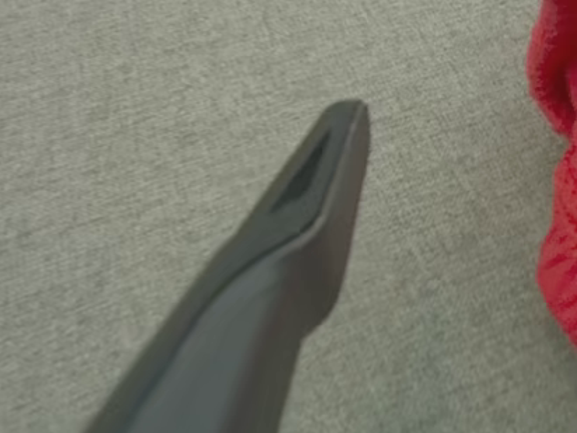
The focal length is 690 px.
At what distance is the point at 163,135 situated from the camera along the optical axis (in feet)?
0.579

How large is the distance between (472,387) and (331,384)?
0.027m

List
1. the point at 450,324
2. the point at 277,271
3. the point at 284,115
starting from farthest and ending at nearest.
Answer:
the point at 284,115 > the point at 450,324 > the point at 277,271

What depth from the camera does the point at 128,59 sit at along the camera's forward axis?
193 mm

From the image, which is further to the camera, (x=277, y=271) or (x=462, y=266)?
(x=462, y=266)

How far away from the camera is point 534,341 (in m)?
0.133

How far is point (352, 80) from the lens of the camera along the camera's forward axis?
0.573 ft

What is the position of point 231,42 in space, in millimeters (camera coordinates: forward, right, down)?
(190, -16, -47)

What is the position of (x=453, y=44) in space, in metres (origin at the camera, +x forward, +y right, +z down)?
(0.176, 0.042, -0.045)

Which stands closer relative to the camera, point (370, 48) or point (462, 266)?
point (462, 266)

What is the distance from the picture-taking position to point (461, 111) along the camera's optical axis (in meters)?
0.163

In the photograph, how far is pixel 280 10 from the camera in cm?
19.4

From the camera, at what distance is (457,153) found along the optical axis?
15.7cm

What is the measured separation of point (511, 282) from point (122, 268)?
0.081 m

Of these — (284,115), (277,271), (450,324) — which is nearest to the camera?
(277,271)

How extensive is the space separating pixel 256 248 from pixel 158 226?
8.4 cm

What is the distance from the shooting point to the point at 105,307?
0.510 feet

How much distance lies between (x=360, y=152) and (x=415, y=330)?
54 mm

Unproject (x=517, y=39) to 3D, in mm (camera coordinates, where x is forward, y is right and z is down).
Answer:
(172, 60, -46)

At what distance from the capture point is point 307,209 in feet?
0.282

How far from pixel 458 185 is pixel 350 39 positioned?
0.055 metres

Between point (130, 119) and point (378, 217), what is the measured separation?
6.8 centimetres
